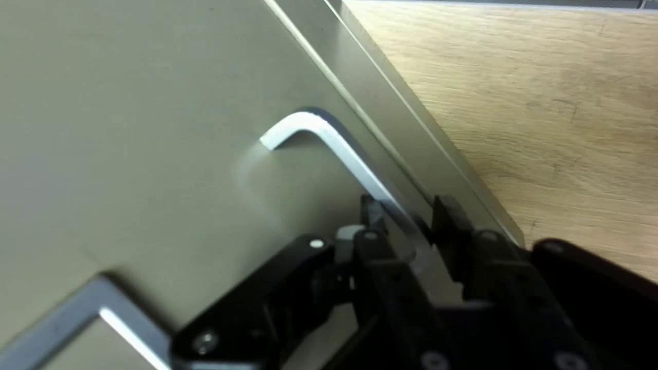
> What's the depth of point (x=339, y=208) in this frame? Reply in plain English.
The range from the camera to point (x=339, y=208) is 17.4 cm.
> What's the depth of point (x=576, y=241) in this frame? Reply in plain English.
The range from the camera to point (x=576, y=241) is 37.6 cm.
> What's the depth of the thin silver handle at pixel (x=339, y=149) in this frame? Reply in plain English.
The range from the camera to the thin silver handle at pixel (x=339, y=149) is 15.1 cm.
> What's the depth of point (x=525, y=233) in this frame? Reply in plain English.
The range from the camera to point (x=525, y=233) is 39.0 cm.
> What's the depth of point (x=631, y=274) in this frame? Reply in plain English.
The range from the camera to point (x=631, y=274) is 10.7 cm.
> What's the depth of point (x=535, y=319) in this frame? Reply in plain English.
The range from the camera to point (x=535, y=319) is 8.1 cm.
> Camera distance of point (x=269, y=113)? Reply in plain English.
The camera is separated from point (x=269, y=113) by 17.3 cm.
